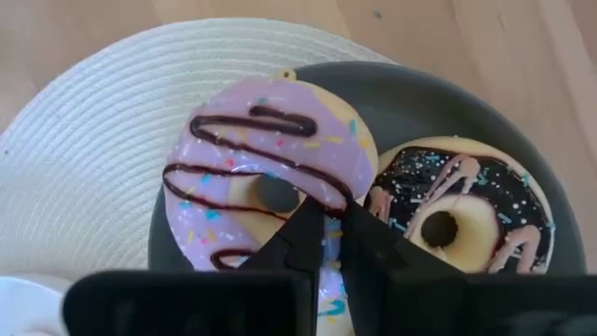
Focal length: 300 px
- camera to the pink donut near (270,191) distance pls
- 99 mm.
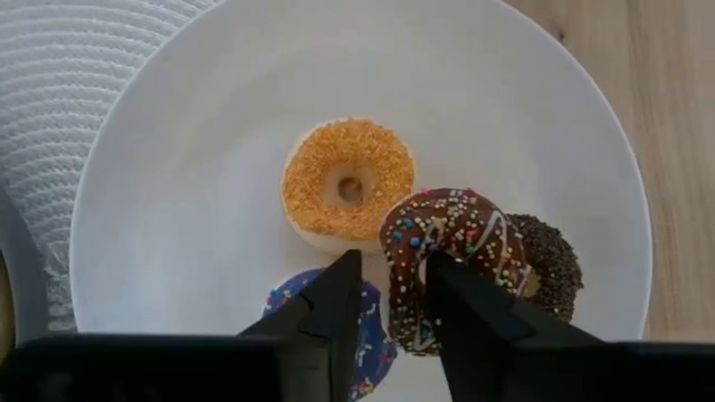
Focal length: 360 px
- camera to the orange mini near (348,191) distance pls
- 125 mm.
